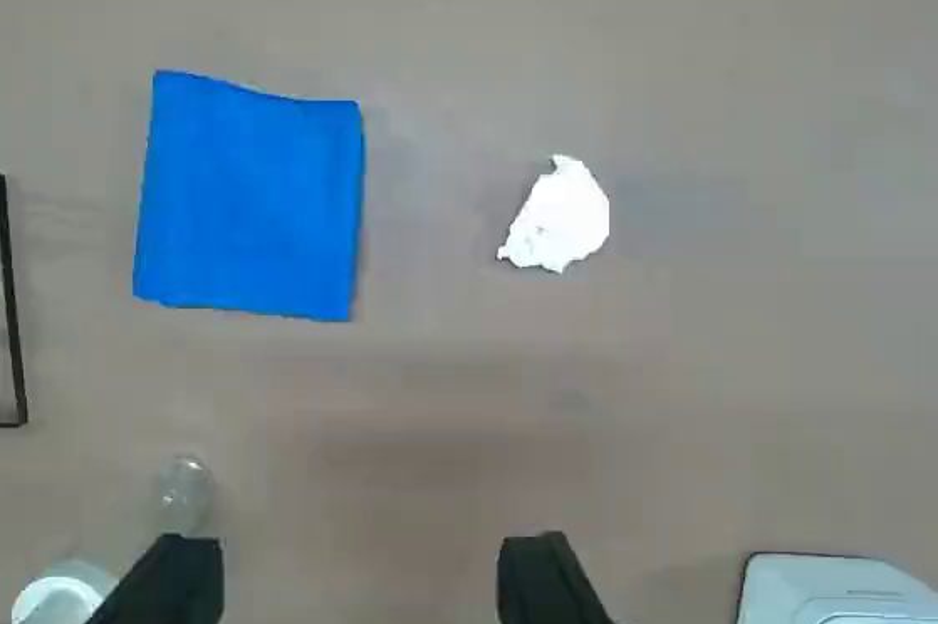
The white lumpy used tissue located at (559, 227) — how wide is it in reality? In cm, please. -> 7.4 centimetres
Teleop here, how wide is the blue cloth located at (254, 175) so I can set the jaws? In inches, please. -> 7.1 inches
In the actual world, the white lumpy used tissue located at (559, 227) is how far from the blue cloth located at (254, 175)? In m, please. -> 0.258 metres
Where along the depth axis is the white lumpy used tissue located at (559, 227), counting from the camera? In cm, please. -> 54.5 centimetres
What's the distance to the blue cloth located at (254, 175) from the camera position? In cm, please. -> 53.5 centimetres
